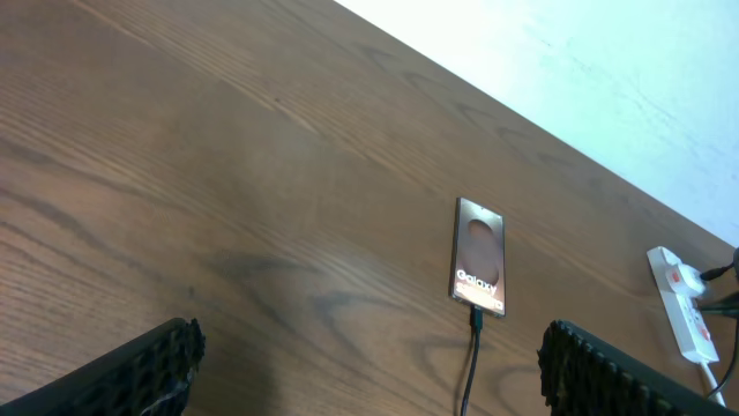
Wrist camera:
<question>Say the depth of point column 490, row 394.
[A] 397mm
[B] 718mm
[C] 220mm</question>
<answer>[A]</answer>
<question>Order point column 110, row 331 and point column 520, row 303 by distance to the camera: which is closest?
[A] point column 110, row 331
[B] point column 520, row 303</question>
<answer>[A]</answer>
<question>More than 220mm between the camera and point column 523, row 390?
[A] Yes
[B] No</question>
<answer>[A]</answer>
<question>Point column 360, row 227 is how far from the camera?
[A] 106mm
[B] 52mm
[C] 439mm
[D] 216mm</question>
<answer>[C]</answer>
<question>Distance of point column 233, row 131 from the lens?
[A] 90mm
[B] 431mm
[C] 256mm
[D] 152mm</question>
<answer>[B]</answer>
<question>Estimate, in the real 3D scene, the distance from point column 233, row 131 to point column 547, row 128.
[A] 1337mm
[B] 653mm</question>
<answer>[B]</answer>
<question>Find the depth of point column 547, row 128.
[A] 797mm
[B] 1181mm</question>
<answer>[A]</answer>
